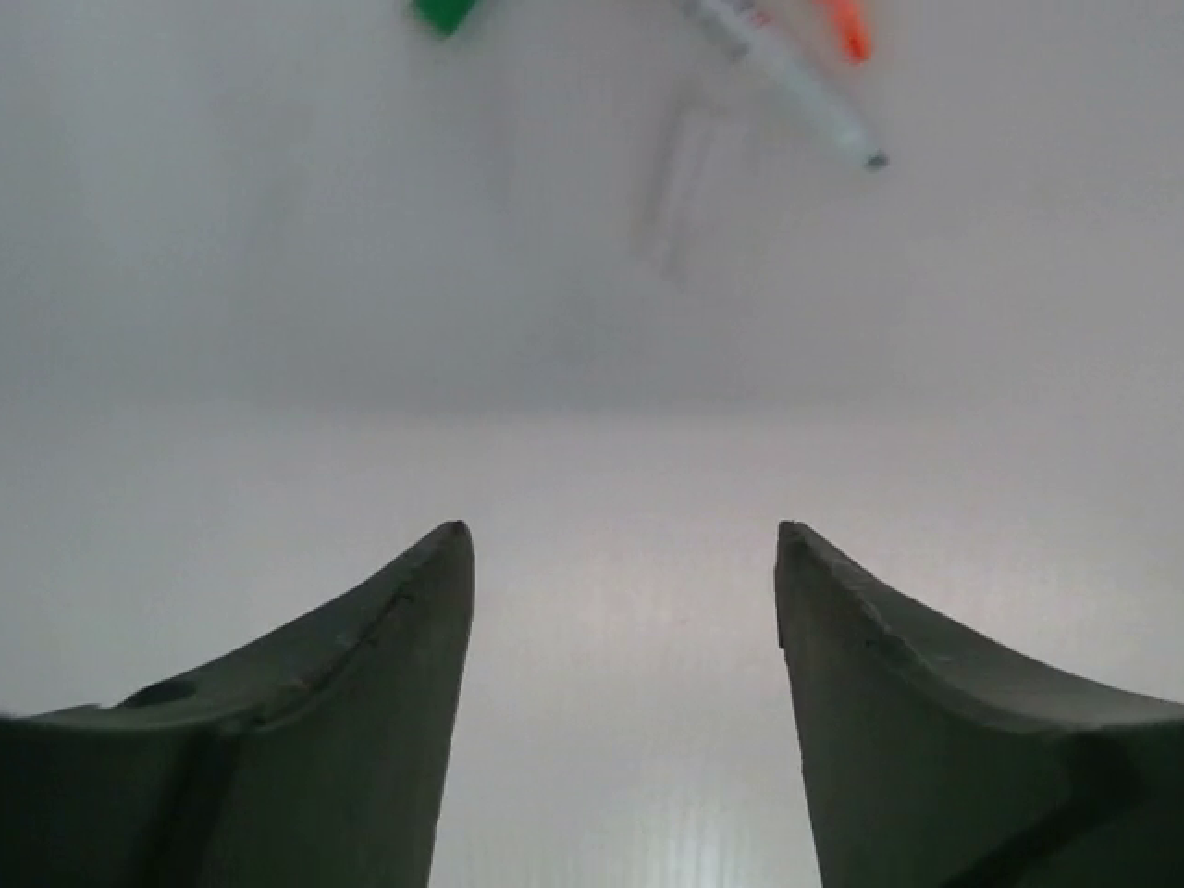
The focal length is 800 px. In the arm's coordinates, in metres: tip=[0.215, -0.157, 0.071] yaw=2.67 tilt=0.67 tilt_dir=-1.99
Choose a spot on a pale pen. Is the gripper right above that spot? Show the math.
Pale pen: at (790, 84)
Where the gripper would land: (635, 461)
Error right in the image ≈ 0.037 m
Error up in the image ≈ 0.093 m
Image right, in the arm's axes = (cos(yaw), sin(yaw)) = (cos(2.67), sin(2.67)) = (-0.891, 0.454)
Image up, in the arm's axes = (-sin(yaw), cos(yaw)) = (-0.454, -0.891)
Move = error right × image right + error up × image up = 0.037 × (-0.891, 0.454) + 0.093 × (-0.454, -0.891) = (-0.075, -0.066) m
New position = tip + move = (0.215, -0.157) + (-0.075, -0.066) = (0.140, -0.223) m
Length of the move = √((-0.075)² + (-0.066)²) = 0.100 m
Lined up (within 0.02 m)? 0.100 ≥ 0.02, so no
